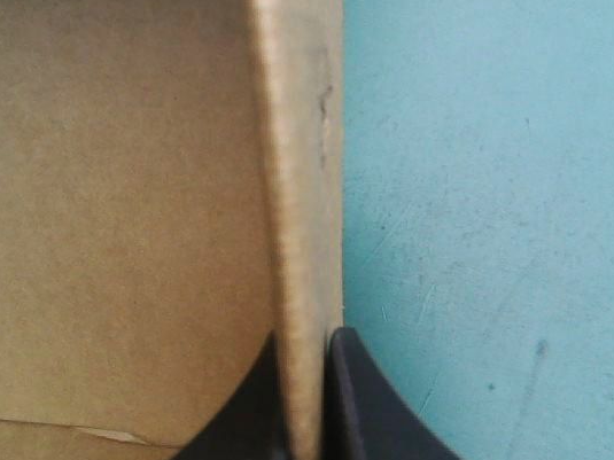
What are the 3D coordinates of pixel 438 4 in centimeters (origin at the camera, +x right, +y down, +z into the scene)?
(9.2, -15.8, 39.6)

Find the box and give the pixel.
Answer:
(114,203)

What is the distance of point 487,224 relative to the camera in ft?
1.19

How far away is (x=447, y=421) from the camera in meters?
0.34

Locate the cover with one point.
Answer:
(307, 225)

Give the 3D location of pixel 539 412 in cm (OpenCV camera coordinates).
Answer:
(13.6, 10.7, 33.6)

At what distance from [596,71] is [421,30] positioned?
0.12 m

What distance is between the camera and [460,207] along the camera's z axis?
0.37m

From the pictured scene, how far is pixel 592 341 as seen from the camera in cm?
34.0

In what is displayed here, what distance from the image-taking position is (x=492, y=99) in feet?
1.24

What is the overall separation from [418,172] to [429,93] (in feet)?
0.18

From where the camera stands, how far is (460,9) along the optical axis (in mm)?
393

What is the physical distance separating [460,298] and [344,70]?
0.17 m

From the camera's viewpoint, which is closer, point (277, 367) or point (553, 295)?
point (277, 367)

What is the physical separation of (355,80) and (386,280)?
141mm

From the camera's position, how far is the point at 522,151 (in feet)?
1.20

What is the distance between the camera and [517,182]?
0.36m

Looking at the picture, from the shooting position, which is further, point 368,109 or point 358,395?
point 368,109

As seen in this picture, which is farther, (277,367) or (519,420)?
(519,420)
